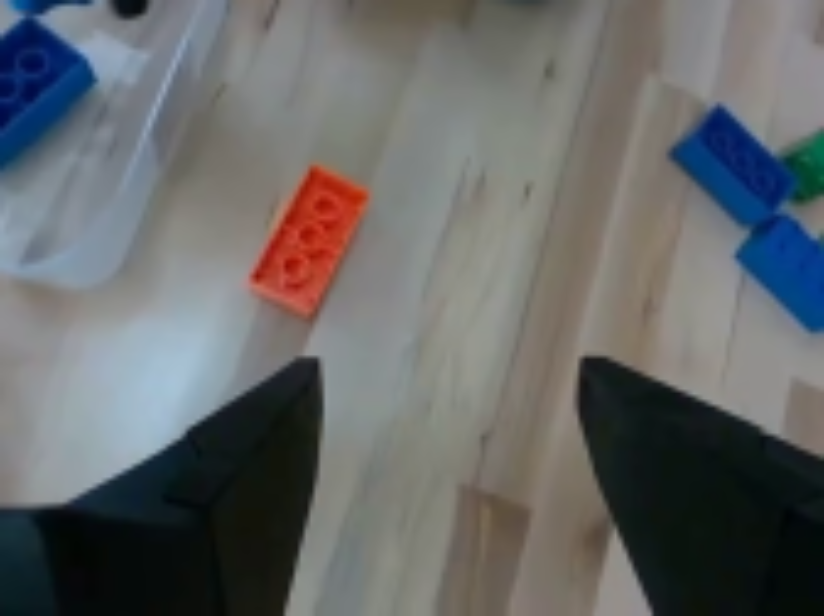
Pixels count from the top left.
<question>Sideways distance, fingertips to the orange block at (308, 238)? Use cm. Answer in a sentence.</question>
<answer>The arm's lateral step to align the jaws with the orange block at (308, 238) is 4.9 centimetres to the left.</answer>
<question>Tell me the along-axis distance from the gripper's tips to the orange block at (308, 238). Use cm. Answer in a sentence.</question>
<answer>The along-axis distance from the fingertips to the orange block at (308, 238) works out to 17.6 centimetres.</answer>
